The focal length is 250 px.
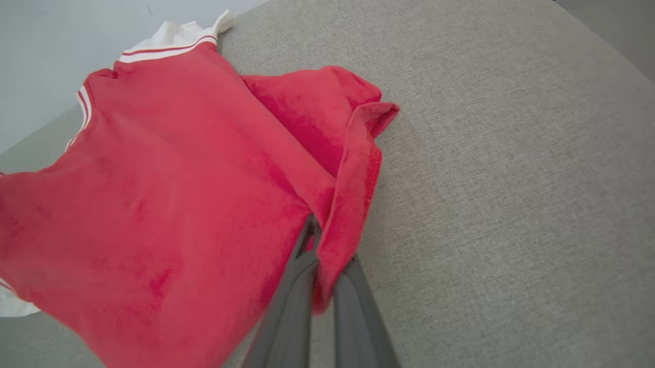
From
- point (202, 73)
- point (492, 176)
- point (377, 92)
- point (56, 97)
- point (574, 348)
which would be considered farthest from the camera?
point (56, 97)

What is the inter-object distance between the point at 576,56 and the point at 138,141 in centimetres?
35.0

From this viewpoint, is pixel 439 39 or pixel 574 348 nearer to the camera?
pixel 574 348

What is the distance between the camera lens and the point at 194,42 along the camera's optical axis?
0.852 feet

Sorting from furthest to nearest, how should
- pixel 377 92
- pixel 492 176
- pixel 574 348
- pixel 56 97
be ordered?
pixel 56 97 → pixel 377 92 → pixel 492 176 → pixel 574 348

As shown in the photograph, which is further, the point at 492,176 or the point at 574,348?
the point at 492,176

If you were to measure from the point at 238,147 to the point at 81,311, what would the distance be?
0.156 metres

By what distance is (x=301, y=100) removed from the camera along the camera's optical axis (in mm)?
185

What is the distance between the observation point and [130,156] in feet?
0.703

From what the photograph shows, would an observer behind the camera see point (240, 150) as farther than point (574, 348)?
Yes

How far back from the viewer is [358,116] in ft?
0.516

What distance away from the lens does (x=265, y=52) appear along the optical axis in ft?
0.815

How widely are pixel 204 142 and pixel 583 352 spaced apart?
10.34 inches

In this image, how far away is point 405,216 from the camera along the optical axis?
6.07 inches

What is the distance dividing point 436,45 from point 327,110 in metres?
0.110

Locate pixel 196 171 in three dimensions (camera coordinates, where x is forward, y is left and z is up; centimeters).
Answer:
(18.6, 9.7, 2.3)

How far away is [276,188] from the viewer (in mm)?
168

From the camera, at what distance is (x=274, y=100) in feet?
0.643

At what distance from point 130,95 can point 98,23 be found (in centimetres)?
36.4

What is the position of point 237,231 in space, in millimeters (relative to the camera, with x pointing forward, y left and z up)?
(161, 58, -18)

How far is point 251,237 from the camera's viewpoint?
0.158 meters

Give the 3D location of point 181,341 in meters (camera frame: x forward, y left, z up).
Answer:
(0.147, 0.087, -0.083)

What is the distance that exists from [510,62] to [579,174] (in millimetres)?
96
